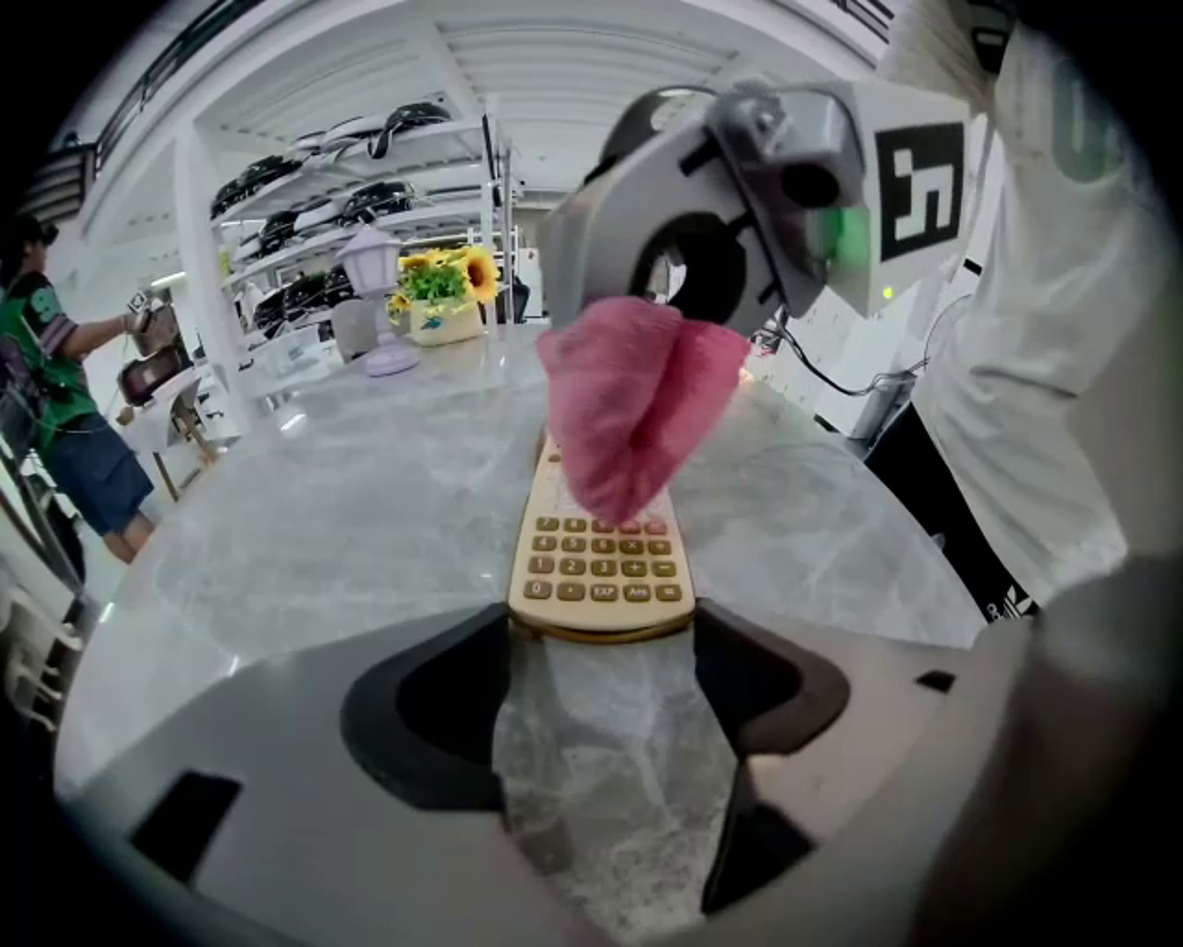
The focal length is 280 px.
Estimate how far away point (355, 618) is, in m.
0.090
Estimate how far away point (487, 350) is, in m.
0.401
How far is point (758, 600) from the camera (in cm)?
11.5
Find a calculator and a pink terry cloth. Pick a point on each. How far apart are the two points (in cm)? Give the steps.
Calculator: at (588, 579), depth: about 10.2 cm
Pink terry cloth: at (642, 380), depth: about 9.6 cm
Offset in the image plane: about 7.6 cm
Depth offset = 10.2 - 9.6 = 0.6 cm
Straight-line distance = sqrt(offset in the image plane^2 + depth offset^2) = sqrt(7.6^2 + 0.6^2) = 7.6 cm
